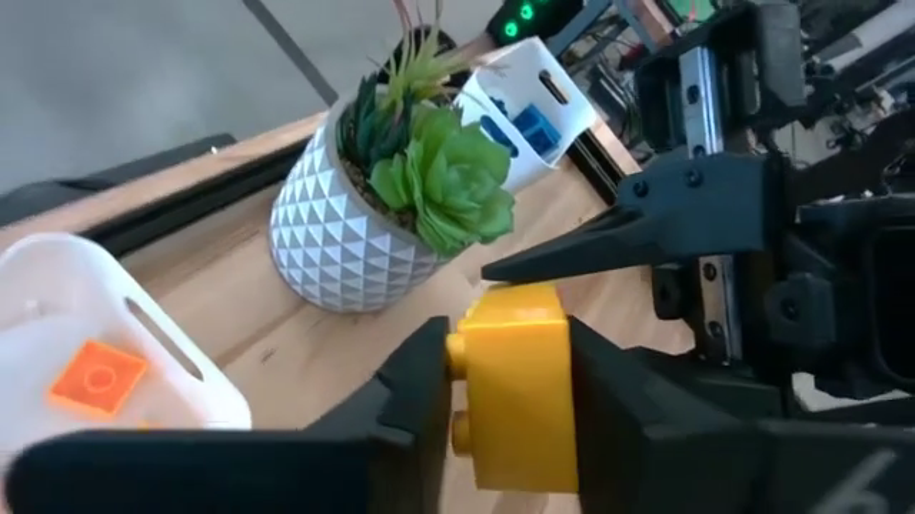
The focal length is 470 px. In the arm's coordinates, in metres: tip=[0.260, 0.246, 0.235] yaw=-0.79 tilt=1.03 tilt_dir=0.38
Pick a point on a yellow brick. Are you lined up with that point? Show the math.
Yellow brick: pixel (518, 384)
Where the gripper would land if lowered straight down: (253, 470)
Offset right in the image: about -0.008 m (measured parallel to the ground, though from here the point appears right of the landing spot)
Offset up in the image: about -0.016 m (measured parallel to the ground, though from here the point appears above the landing spot)
Image right, in the arm's axes = (cos(yaw), sin(yaw)) = (cos(-0.79), sin(-0.79)) = (0.704, -0.710)
Image up, in the arm's axes = (-sin(yaw), cos(yaw)) = (0.710, 0.704)
Move = offset right * image right + offset up * image up = -0.008 * (0.704, -0.710) + (-0.016) * (0.710, 0.704) = (-0.017, -0.006) m
New position = tip + move = (0.260, 0.246) + (-0.017, -0.006) = (0.243, 0.240) m
Distance to move = sqrt((-0.017)^2 + (-0.006)^2) = 0.018 m
Lined up (within 0.02 m)? 0.018 < 0.02, so yes
